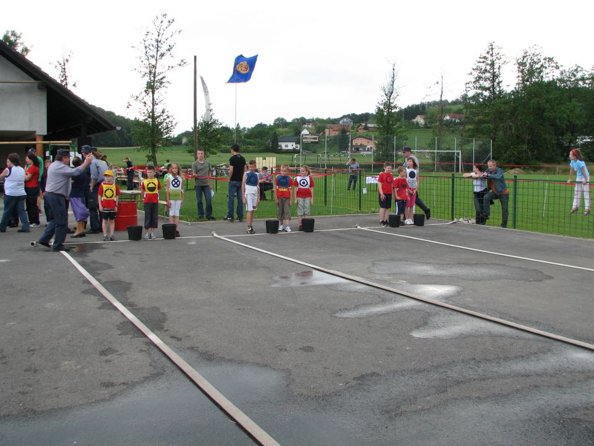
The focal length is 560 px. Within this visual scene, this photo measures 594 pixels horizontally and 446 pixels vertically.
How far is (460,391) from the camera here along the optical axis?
437 centimetres

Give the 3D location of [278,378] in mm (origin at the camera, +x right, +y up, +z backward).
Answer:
(-152, -1292, -4625)

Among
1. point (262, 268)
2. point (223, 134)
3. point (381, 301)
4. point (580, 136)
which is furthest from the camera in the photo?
point (580, 136)

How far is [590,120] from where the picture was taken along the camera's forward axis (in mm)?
74438

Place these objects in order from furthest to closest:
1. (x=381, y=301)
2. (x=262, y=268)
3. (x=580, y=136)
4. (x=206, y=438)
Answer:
(x=580, y=136), (x=262, y=268), (x=381, y=301), (x=206, y=438)

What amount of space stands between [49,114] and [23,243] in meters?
18.9

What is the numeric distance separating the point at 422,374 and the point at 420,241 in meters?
7.66

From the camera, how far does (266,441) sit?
355 centimetres

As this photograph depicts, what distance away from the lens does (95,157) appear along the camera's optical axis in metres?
13.6

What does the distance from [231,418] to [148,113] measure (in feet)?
111

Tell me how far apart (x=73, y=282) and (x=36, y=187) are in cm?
711

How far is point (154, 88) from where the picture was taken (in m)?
34.7

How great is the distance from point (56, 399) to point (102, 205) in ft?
26.9

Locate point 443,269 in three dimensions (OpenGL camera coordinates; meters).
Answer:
(2.41, -0.77, -9.17)

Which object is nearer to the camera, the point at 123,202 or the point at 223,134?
the point at 123,202

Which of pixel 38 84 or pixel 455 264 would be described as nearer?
pixel 455 264

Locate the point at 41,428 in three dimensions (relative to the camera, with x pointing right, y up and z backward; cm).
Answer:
(-173, -139, -377)

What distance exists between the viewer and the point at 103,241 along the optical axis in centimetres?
1198

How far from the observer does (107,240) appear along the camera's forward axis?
1201 cm

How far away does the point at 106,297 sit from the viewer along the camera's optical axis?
7.19 m

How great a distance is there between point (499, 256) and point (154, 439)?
27.3 ft

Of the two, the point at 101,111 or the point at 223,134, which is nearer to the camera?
the point at 223,134

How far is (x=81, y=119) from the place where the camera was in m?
25.2
